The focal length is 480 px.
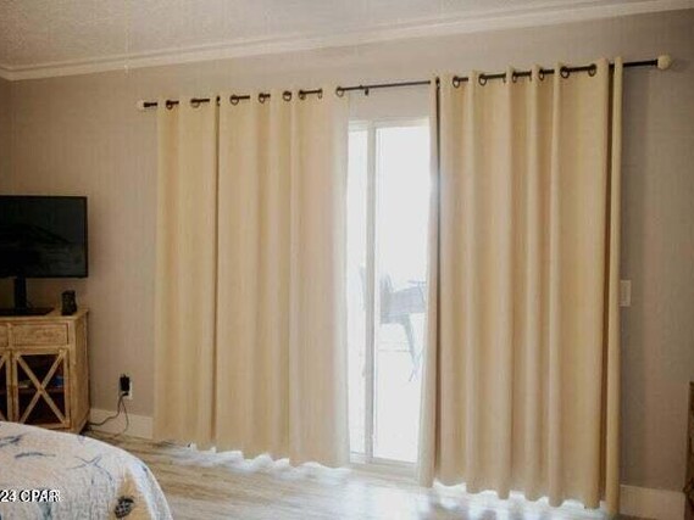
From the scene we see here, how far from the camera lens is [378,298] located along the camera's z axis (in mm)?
2820

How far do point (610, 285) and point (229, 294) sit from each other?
2.05 meters

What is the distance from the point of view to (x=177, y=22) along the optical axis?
264 cm

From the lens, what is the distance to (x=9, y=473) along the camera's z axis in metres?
1.32

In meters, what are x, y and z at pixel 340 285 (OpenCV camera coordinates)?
(-0.03, 0.14, 2.69)

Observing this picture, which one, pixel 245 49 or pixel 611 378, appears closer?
pixel 611 378

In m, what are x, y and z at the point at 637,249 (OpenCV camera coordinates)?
(1.42, -0.05, 2.32)

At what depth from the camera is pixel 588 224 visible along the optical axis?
7.47ft

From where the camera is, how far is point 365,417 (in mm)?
2815

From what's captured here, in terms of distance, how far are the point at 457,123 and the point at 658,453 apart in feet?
6.29

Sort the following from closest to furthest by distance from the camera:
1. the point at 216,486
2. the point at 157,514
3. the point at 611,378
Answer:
the point at 157,514, the point at 611,378, the point at 216,486

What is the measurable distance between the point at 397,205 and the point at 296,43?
1108 mm

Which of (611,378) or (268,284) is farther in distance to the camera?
(268,284)

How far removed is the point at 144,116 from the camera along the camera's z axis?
10.4 feet

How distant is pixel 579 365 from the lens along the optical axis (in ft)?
7.62

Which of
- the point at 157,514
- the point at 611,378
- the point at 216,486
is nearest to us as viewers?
the point at 157,514

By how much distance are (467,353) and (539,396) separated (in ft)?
1.32

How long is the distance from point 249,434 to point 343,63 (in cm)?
222

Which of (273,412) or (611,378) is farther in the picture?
(273,412)

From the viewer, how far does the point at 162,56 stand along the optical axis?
310 centimetres

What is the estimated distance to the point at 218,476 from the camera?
9.15 ft

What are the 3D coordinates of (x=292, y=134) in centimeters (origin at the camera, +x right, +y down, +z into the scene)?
(-31, -70, 271)

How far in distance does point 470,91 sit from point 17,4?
230 centimetres
